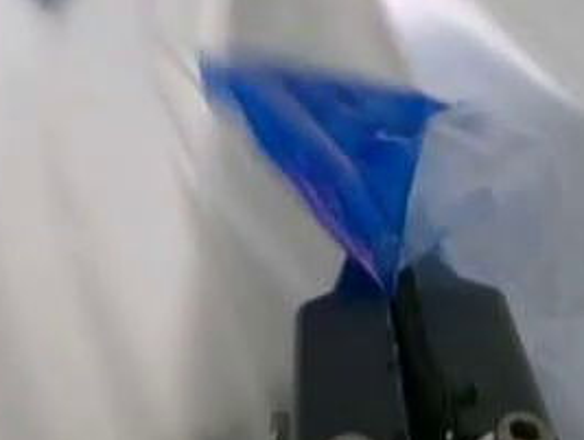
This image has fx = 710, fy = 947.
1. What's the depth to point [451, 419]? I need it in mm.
Approximately 95 millimeters.
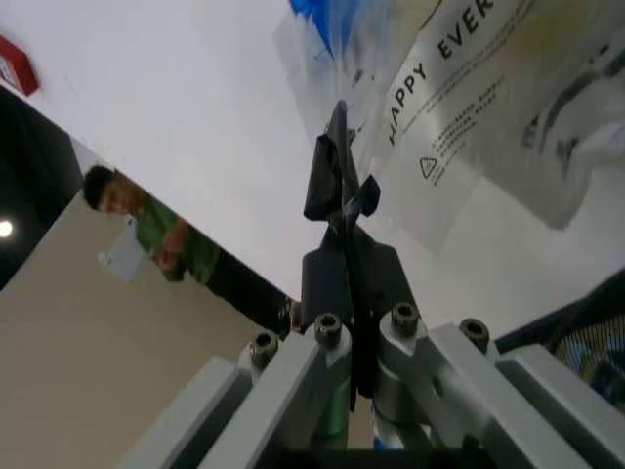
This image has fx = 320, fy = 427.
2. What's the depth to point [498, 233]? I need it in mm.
Approximately 543 millimeters.
